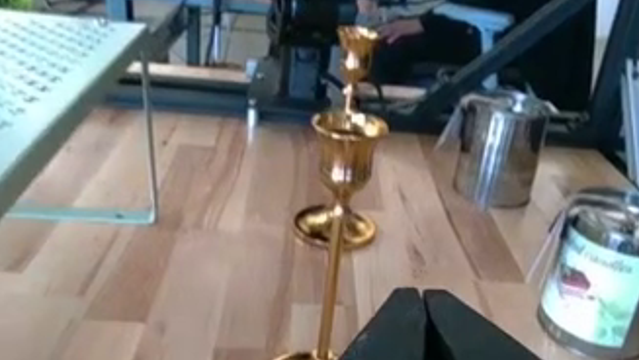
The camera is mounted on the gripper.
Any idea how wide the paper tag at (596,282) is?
About 5.4 cm

